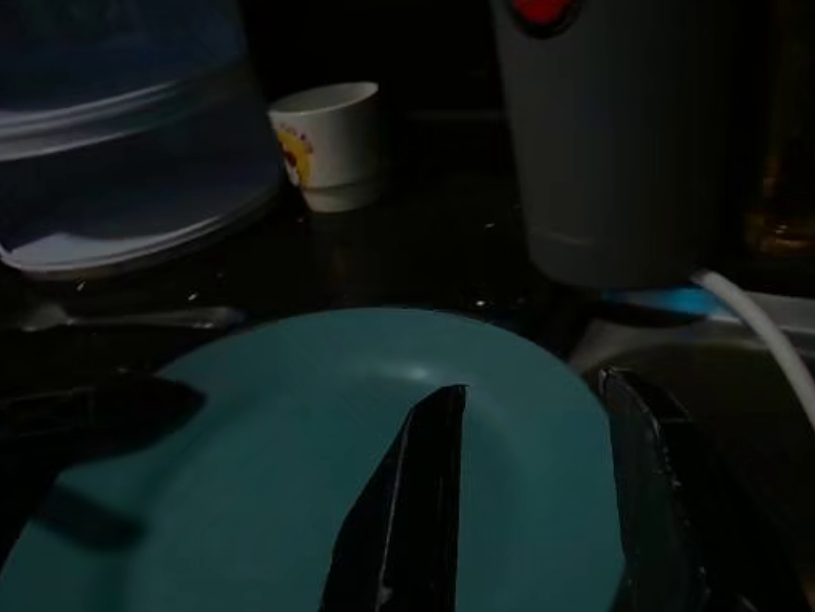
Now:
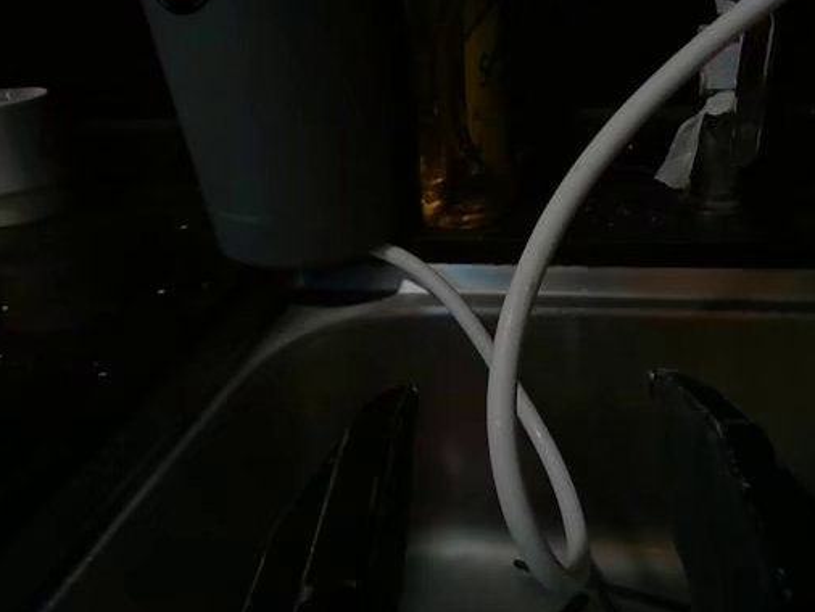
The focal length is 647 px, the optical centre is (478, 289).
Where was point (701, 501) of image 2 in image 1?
on the gripper
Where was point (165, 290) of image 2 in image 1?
[483, 302]
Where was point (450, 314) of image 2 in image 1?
[768, 352]
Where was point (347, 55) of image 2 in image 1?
[700, 75]
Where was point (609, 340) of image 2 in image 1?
out of view
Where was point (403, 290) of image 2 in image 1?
[713, 317]
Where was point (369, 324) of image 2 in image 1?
[676, 351]
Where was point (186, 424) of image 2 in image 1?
hidden
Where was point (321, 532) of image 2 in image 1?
on the gripper
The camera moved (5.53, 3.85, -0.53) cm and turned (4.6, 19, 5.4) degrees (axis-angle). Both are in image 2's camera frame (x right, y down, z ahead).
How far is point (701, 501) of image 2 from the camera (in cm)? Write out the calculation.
Same point in image 1: it moves with the camera, so can't triangulate
Estimated depth ≈ 8.8 cm
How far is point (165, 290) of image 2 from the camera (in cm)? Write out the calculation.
Same point in image 1: (483, 302)
Lens distortion: small
Without the rotation = (483, 302) rotated by (-4.6, -19, -5.4) degrees = (264, 367)
Parallax in x = 264 - 165 = 99 px
Pixels from centre = 264 - 478 = -214 px
Depth = (focal length · move right - pixels from centre · move ahead) / parallax = (647 · 5.53 - (-214) · (-0.53)) / 99 = (3577.91 - 113.42) / 99 = 3464.49 / 99 = 35.0 cm
